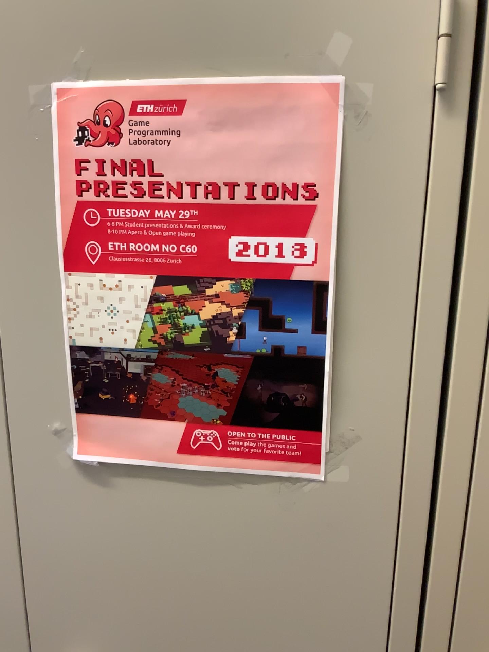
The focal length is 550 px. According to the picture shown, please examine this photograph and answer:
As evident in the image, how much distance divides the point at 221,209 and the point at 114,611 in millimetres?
533

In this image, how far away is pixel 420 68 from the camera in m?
0.51

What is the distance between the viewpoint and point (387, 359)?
57cm

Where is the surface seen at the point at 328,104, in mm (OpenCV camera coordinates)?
(82, -207, 526)

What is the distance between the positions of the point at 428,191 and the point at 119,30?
0.34 metres

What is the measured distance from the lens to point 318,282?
0.56 metres

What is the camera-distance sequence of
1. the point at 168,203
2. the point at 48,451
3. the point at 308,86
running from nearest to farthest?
the point at 308,86, the point at 168,203, the point at 48,451

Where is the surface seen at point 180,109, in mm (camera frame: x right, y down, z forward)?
(-63, -209, 545)

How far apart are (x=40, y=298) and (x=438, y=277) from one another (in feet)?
1.43

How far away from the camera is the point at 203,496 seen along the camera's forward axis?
0.64 m

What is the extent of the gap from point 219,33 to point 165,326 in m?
0.30

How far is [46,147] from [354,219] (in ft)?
1.10

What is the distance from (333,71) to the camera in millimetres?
521

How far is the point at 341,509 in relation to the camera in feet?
2.04

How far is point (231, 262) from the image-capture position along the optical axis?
0.57 metres

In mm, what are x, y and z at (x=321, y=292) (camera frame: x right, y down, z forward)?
(81, -27, 567)

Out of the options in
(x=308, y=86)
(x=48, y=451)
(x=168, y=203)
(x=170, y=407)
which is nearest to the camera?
(x=308, y=86)

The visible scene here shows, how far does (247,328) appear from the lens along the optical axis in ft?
1.91

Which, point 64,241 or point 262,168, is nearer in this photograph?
point 262,168

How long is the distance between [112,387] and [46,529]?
23cm

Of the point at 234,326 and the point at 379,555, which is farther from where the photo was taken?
the point at 379,555

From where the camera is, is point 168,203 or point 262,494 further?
point 262,494

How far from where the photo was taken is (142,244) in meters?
0.58
